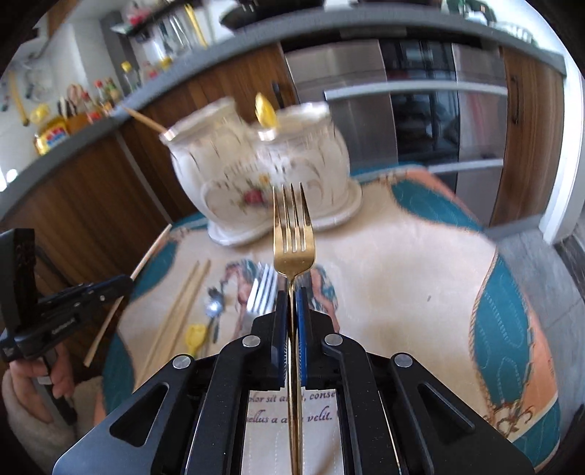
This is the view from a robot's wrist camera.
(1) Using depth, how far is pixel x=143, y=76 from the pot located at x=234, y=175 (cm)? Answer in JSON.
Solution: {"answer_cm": 98.8}
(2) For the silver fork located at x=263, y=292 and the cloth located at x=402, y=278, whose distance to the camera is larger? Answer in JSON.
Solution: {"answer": "silver fork"}
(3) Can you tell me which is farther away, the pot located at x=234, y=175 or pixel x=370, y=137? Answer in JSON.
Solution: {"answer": "pixel x=370, y=137"}
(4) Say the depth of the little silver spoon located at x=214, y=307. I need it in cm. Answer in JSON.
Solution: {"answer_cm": 20.3}
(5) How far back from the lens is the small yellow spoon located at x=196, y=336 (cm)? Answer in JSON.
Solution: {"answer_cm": 17.9}
